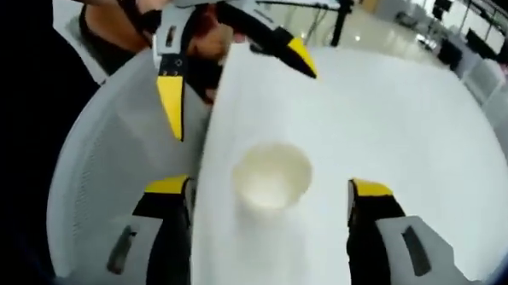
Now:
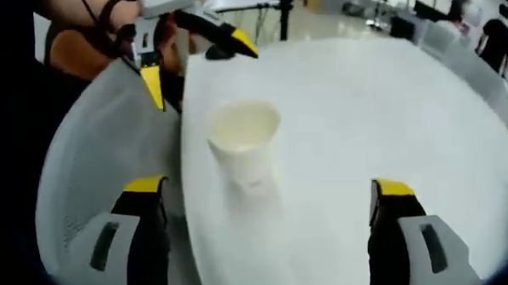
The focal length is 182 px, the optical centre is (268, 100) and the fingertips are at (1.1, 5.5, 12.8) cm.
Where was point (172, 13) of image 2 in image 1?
[212, 4]
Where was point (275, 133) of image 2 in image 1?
[304, 194]
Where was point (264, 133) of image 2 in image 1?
[291, 190]
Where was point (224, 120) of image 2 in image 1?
[254, 161]
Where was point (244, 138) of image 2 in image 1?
[270, 188]
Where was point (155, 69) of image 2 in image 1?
[177, 80]
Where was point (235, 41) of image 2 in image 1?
[290, 52]
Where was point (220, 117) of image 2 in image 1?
[250, 155]
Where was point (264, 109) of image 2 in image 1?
[297, 160]
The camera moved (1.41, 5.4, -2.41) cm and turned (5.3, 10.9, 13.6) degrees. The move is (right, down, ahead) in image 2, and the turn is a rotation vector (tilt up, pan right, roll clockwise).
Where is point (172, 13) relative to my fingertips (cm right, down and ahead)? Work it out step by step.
Same point in image 1: (212, 4)
Lens distortion: too large to triangulate
Estimated depth ~ 21.9 cm
Right of the camera ~ -14.3 cm
Down from the camera ~ -13.0 cm
From the fingertips = (right, down, depth) - fingertips = (-14.3, -13.0, 21.9) - (1.1, 5.5, 12.8) = (-15.4, -18.5, 9.1) cm
Between the fingers? no
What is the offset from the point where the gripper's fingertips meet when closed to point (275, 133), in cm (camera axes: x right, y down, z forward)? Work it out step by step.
Same point in image 1: (304, 194)
Lens distortion: too large to triangulate
Estimated depth ~ 17.0 cm
Right of the camera = (x - centre x) * depth / focal length = (275 - 268) * 17.0 / 182 = 0.7 cm
Down from the camera = (y - centre y) * depth / focal length = (133 - 100) * 17.0 / 182 = 3.1 cm
From the fingertips = (right, down, depth) - fingertips = (0.7, 3.1, 17.0) - (1.1, 5.5, 12.8) = (-0.4, -2.4, 4.2) cm
Between the fingers? no
